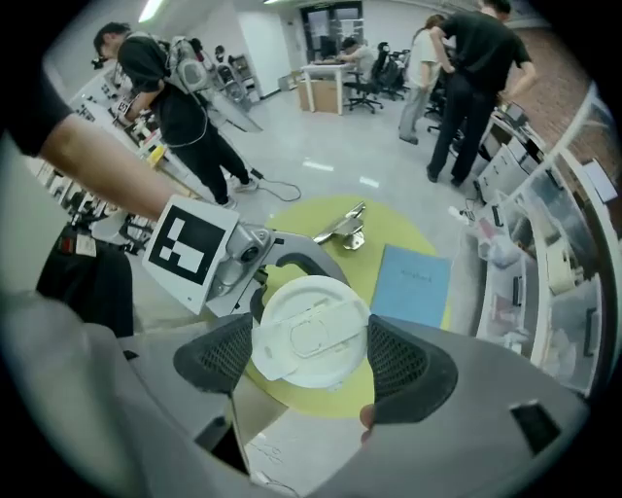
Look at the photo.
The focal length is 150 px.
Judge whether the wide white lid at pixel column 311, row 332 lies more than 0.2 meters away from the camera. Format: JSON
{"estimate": false}

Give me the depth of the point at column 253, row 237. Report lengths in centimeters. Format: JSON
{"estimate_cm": 13.0}

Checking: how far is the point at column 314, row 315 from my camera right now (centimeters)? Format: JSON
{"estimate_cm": 9.7}

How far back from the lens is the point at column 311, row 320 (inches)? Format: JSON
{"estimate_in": 3.8}

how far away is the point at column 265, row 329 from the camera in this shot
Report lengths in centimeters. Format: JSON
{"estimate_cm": 9.4}

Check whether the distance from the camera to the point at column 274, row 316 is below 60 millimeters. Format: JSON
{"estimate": false}

